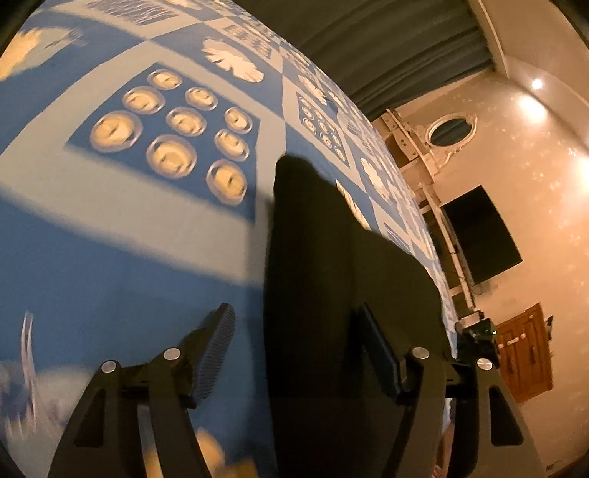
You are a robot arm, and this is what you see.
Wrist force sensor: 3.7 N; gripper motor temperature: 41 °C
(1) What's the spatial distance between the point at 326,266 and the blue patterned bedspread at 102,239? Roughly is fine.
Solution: roughly 122 mm
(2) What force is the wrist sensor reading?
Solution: 3.7 N
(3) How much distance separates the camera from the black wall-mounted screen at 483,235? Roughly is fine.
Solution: roughly 1534 mm
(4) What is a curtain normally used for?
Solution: It is normally used to cover a window, blocking light and giving privacy.
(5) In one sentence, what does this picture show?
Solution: It shows a black gripper close to a dark piece of cloth on a blue patterned fabric, in a room with a dark screen on the wall.
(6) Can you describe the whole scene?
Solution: A dark piece of cloth lies over the edge of a surface covered in blue patterned fabric with flowers and rows of circles, with two black gripper fingers in front of it. Behind it are a beige wall with a dark screen, some wooden furniture and a round-framed object. The view is tilted, and a light shines near the top right.
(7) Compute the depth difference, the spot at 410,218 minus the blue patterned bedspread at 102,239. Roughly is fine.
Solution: roughly 666 mm
